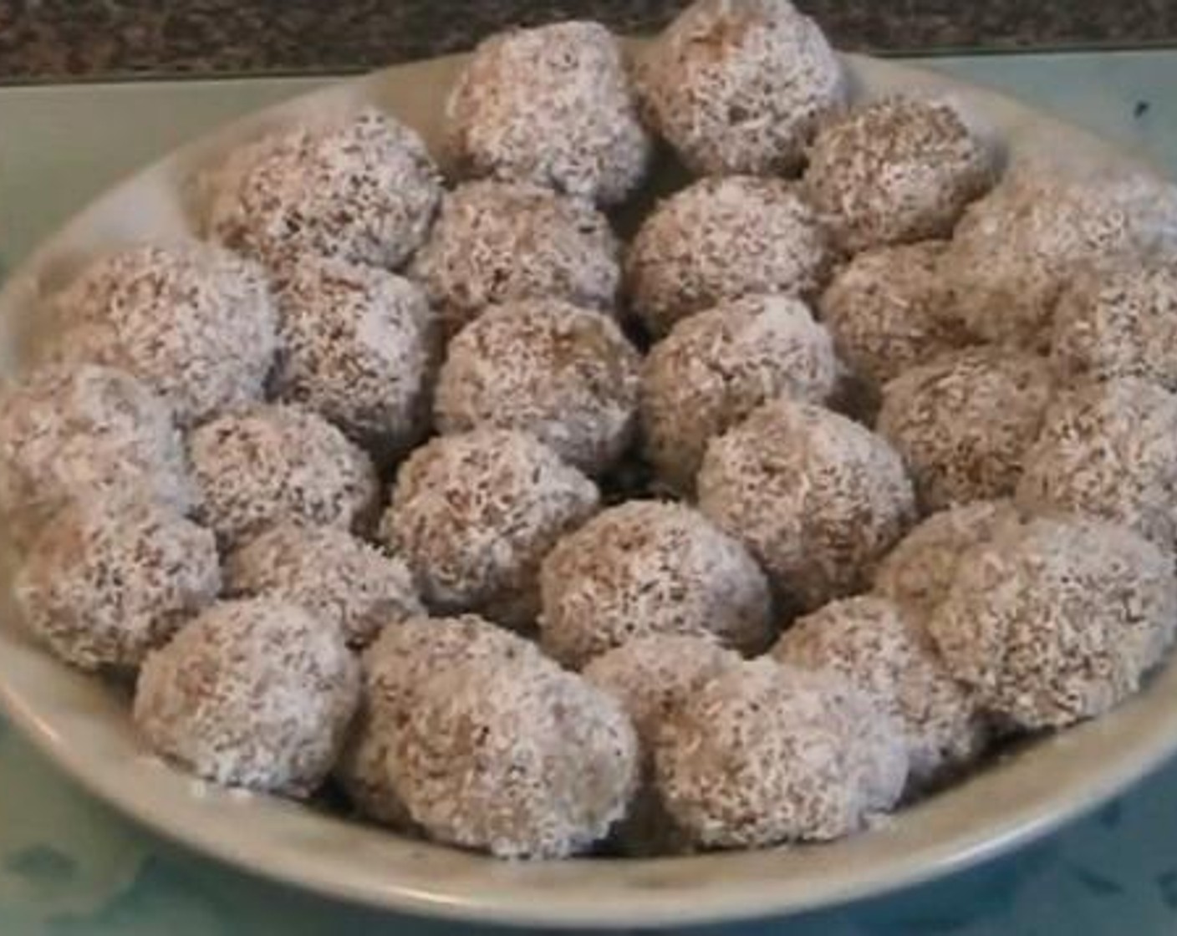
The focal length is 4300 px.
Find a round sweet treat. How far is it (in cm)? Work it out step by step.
Location: (516, 760)
Edge pixels: (393, 745), (638, 774)
Apparent size = √((638 - 393)² + (774 - 745)²) = 247 px
Actual size ≈ 3.3 cm
Distance = focal length × actual size / apparent size = 4300 × 3.3 / 247 = 57.4 cm
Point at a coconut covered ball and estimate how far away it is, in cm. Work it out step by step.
Location: (777, 758)
Edge pixels: (657, 765), (904, 751)
Apparent size = √((904 - 657)² + (765 - 751)²) = 247 px
Actual size ≈ 3.3 cm
Distance = focal length × actual size / apparent size = 4300 × 3.3 / 247 = 57.4 cm
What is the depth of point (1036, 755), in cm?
58.9
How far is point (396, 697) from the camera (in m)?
0.59
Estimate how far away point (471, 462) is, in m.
0.63
